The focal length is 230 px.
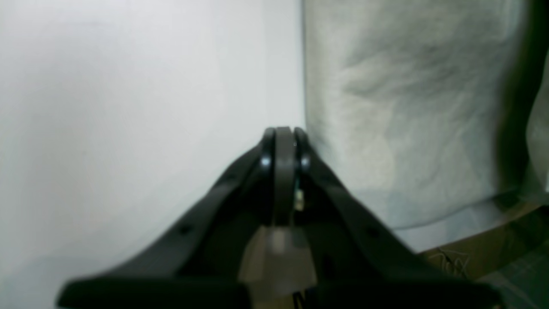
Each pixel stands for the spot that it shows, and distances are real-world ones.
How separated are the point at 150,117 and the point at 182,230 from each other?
2.03 inches

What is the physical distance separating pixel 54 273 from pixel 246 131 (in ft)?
0.325

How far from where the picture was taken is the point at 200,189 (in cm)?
10.3

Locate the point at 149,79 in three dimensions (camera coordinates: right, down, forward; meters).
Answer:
(-0.049, -0.029, 0.088)

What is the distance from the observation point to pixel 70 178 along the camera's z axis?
0.089 metres

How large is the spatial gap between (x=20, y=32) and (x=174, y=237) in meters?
0.088

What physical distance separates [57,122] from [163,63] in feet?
0.144

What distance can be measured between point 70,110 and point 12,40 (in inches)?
1.07

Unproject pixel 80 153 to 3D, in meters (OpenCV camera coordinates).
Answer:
(-0.076, -0.001, 0.088)

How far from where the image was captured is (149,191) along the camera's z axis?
0.319ft

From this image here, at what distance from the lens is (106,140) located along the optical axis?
0.293ft

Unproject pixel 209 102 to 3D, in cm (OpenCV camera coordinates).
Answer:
(-2.9, -2.2, 9.6)

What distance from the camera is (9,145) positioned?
8.2 centimetres

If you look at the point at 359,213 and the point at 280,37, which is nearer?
the point at 359,213

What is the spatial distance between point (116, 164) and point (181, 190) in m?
0.026

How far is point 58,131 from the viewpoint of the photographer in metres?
0.085

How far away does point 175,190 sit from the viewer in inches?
3.94

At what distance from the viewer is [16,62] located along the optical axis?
7.7 centimetres

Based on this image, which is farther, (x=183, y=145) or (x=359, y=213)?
(x=183, y=145)

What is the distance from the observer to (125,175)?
0.094 meters
